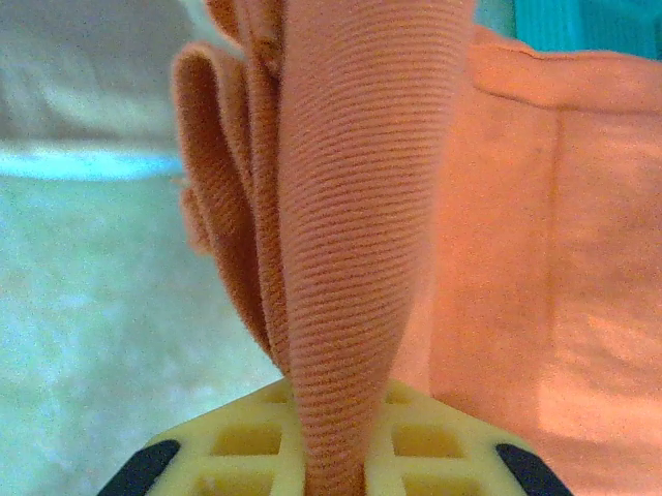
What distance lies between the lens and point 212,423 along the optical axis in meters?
0.067

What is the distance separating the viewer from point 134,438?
1.033 feet

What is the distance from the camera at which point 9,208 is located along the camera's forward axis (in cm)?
29.9

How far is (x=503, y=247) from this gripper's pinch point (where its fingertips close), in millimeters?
158

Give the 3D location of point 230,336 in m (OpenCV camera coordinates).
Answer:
(-0.087, 0.077, 0.351)

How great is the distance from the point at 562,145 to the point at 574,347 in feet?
0.363

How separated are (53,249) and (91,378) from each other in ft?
0.337

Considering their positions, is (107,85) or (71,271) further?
(71,271)

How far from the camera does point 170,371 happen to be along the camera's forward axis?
1.082ft

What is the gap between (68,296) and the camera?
0.308 meters

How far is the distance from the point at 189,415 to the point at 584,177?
1.083 feet

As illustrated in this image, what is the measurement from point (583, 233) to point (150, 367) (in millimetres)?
319

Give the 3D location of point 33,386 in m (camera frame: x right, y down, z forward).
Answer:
(-0.217, 0.102, 0.293)

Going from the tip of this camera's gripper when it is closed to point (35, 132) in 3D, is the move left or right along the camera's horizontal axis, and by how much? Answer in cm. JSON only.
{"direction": "left", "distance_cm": 15.8}

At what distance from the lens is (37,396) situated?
29.4cm

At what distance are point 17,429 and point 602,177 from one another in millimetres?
415

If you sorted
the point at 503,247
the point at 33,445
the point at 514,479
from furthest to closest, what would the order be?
the point at 33,445 > the point at 503,247 > the point at 514,479

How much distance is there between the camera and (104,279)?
31.8 centimetres

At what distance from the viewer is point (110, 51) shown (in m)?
0.241

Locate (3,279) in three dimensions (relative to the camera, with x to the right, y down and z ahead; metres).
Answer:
(-0.238, 0.023, 0.293)

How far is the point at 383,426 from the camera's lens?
0.067 m

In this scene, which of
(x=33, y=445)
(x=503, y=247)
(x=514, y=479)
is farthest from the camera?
(x=33, y=445)

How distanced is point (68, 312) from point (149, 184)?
0.117 metres

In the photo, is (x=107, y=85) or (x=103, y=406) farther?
(x=103, y=406)

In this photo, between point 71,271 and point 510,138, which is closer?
point 510,138

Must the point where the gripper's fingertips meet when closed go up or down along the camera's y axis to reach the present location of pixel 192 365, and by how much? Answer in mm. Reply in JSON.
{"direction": "down", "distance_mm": 68}

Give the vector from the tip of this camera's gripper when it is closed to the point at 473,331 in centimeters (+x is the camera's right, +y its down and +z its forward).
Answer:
(7.3, 1.4, 11.7)
